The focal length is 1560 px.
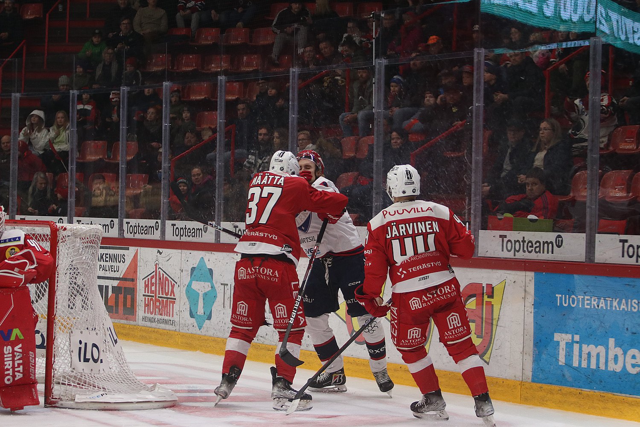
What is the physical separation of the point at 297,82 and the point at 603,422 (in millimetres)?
5495

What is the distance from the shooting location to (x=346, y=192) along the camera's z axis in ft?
42.5

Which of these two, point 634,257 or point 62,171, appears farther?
point 62,171

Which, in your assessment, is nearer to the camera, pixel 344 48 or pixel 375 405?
pixel 375 405

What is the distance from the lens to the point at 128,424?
8.53 metres

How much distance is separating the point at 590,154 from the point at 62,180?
8861 millimetres

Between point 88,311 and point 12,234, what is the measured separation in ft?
3.83

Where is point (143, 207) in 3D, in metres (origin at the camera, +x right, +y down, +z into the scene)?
(-1.86, -0.07, 16.48)

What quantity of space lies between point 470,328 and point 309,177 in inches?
75.4

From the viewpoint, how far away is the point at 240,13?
20.0 meters

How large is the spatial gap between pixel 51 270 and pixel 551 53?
3.76 metres

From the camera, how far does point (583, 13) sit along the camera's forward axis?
10.4 metres

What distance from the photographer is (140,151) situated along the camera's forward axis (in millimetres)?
16406

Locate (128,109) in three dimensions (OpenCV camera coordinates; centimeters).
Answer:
(-203, -110, 1658)

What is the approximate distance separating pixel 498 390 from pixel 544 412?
81 cm

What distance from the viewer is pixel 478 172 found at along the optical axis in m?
11.4

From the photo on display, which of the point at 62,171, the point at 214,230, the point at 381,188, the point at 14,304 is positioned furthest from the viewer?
the point at 62,171

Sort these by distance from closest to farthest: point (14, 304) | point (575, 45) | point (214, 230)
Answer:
point (14, 304), point (575, 45), point (214, 230)

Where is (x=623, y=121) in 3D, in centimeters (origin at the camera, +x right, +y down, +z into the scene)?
(192, -58, 987)

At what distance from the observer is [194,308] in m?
15.1

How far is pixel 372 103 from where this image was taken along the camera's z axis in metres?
12.7

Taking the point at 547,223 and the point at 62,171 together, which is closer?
the point at 547,223

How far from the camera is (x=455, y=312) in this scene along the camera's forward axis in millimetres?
9148
